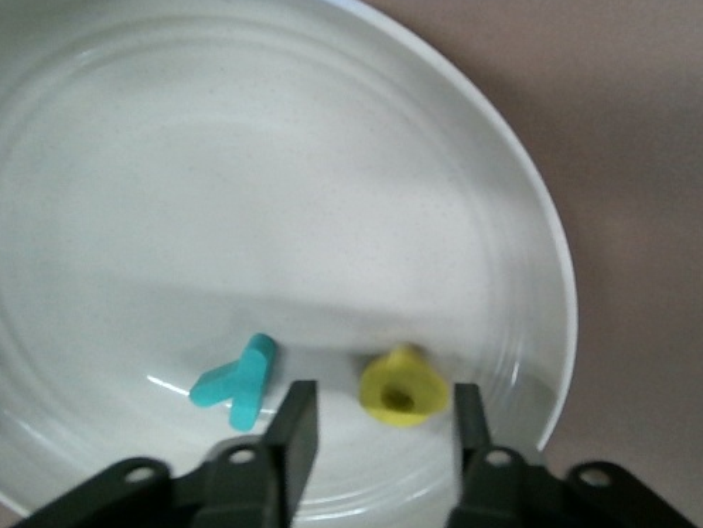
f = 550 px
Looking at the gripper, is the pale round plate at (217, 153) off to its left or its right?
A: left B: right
A
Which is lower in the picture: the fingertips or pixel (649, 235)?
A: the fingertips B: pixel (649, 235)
A
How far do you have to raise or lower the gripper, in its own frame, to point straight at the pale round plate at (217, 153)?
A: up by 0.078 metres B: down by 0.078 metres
A
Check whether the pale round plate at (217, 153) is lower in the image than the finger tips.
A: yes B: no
B
